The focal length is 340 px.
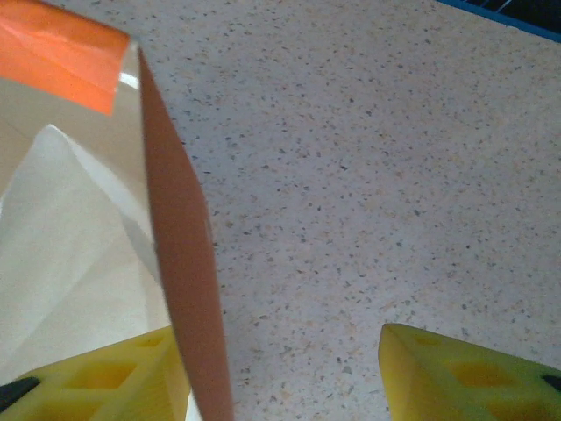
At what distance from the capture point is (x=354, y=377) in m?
0.186

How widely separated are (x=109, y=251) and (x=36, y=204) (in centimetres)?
4.1

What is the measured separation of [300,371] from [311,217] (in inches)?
3.28

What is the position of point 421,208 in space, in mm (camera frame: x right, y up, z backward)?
(92, 4, -226)

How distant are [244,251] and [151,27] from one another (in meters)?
0.141

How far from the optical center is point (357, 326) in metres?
0.194

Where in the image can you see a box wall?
(179, 255)

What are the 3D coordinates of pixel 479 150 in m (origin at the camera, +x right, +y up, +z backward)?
(0.147, 0.047, -0.254)

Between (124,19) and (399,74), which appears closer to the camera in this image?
(124,19)

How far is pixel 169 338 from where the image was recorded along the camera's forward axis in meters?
0.080

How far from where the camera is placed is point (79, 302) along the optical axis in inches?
6.24

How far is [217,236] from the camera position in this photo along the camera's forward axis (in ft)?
0.598

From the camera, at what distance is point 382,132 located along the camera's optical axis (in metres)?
0.231

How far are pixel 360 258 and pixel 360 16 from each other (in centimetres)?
17.8

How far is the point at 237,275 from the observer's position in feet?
0.592

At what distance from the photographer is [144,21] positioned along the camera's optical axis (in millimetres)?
198

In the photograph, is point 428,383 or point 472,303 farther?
point 472,303

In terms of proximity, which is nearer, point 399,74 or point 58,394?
point 58,394
